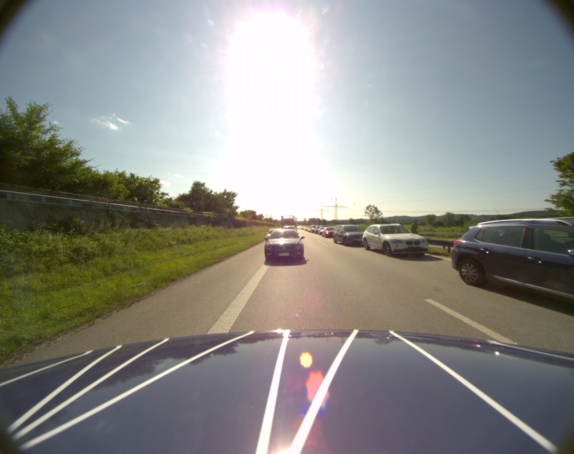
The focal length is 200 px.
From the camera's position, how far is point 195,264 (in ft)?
30.2

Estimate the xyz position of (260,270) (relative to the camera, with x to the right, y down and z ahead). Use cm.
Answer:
(-106, 160, 788)

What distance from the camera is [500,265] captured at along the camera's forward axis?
162 inches

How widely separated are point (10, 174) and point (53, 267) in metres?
4.47

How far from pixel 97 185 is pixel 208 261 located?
665cm

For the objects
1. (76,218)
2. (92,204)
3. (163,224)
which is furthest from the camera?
(163,224)

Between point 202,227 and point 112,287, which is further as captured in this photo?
point 202,227

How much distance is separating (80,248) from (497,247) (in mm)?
12596

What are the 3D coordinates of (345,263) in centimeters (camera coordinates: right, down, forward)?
(252, 149, 883)

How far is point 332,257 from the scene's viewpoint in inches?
421

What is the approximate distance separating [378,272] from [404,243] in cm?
301

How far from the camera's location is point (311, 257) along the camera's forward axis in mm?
11039

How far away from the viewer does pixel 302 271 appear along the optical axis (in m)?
7.43

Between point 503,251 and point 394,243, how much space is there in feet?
15.6

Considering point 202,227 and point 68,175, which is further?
point 202,227

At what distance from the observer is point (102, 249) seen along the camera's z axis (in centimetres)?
788

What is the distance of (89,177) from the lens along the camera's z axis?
9.67 m

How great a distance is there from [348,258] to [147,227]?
460 inches

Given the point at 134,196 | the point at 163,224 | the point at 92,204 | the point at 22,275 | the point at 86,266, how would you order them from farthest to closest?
the point at 134,196 → the point at 163,224 → the point at 92,204 → the point at 86,266 → the point at 22,275

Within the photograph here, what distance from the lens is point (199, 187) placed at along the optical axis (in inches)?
903

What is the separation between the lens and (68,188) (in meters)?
9.00

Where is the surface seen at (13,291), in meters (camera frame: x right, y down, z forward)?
(-6.51, 1.48, 4.78)

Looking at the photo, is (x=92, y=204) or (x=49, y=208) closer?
(x=49, y=208)
